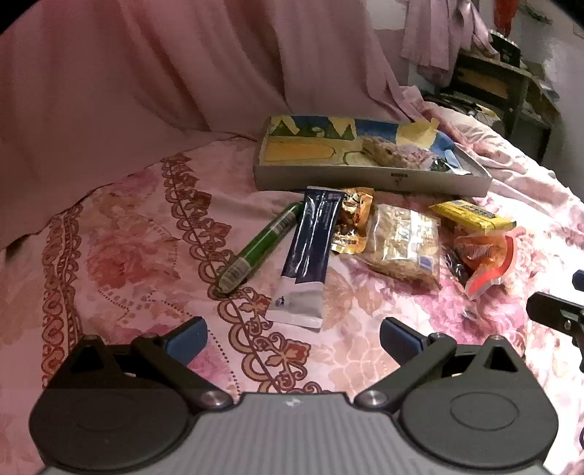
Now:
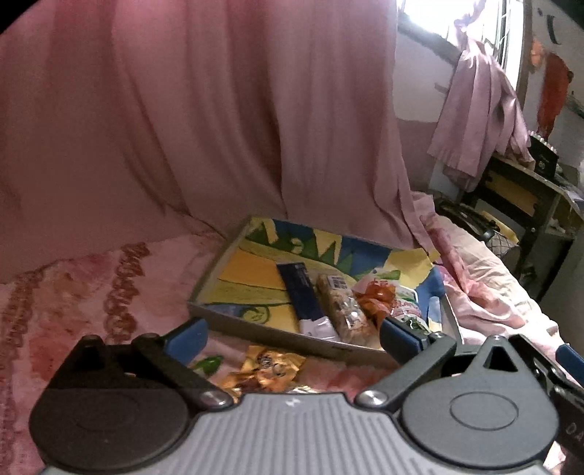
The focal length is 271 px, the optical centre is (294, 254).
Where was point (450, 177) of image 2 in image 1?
[425, 76]
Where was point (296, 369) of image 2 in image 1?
[371, 197]
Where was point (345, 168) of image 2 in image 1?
[337, 72]
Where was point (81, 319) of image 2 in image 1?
[143, 220]
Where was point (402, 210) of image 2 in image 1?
[394, 99]
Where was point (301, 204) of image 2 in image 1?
[305, 108]
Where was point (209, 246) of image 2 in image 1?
[243, 144]
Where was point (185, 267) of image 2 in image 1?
[230, 158]
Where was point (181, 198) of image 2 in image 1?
[199, 117]
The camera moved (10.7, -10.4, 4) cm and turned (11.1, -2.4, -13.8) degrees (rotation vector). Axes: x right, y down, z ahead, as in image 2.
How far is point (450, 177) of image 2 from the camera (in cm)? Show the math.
Same point in image 1: (425, 76)
Lens distortion: too large to triangulate
Depth by eye ≈ 80.0 cm
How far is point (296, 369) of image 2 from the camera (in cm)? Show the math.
Same point in image 1: (371, 197)
Lens distortion: too large to triangulate
Depth by eye ≈ 26.6 cm
